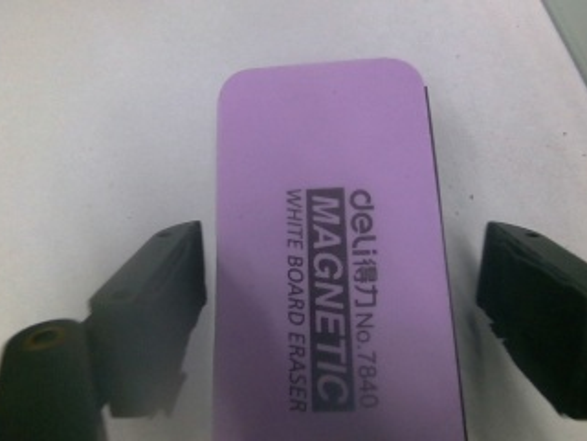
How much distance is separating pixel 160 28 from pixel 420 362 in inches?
5.35

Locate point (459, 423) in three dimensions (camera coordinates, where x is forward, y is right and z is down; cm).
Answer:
(7.6, 3.2, 3.9)

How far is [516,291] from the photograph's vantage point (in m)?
0.08

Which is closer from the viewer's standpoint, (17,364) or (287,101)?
(17,364)

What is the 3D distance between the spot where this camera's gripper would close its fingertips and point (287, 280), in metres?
0.03

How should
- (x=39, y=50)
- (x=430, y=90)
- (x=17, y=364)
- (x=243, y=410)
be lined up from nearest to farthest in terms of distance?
(x=17, y=364)
(x=243, y=410)
(x=430, y=90)
(x=39, y=50)

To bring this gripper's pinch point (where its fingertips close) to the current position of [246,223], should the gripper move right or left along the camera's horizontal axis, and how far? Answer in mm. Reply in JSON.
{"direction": "left", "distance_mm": 23}

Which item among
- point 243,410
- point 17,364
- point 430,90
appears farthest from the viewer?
point 430,90

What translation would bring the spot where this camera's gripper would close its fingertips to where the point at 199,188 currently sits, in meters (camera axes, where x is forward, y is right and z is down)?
(0.014, -0.042, -0.016)

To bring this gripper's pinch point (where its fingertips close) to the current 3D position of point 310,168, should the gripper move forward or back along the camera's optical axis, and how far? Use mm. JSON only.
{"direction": "back", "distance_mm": 20}

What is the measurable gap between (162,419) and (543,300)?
0.10 m

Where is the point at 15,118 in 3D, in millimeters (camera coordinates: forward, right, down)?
(140, -96, -35)

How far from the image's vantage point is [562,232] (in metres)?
0.11

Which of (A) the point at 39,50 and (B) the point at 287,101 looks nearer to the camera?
(B) the point at 287,101

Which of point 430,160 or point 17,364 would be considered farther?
point 430,160

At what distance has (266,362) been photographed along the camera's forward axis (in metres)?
0.08

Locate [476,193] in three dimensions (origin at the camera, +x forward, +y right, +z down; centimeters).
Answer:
(11.4, 5.3, -0.8)

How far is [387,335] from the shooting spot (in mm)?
81

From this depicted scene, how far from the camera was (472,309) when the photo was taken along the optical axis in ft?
0.35

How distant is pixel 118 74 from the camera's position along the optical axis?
0.14m

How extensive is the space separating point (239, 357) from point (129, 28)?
12.3 centimetres

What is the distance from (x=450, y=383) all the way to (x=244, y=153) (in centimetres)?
6.6

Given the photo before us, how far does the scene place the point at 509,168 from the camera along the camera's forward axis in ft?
0.38

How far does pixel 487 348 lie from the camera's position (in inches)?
4.11

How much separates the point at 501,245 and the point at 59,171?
5.22 inches

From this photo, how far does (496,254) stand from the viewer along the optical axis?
3.24 inches

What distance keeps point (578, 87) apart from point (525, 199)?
1.58 inches
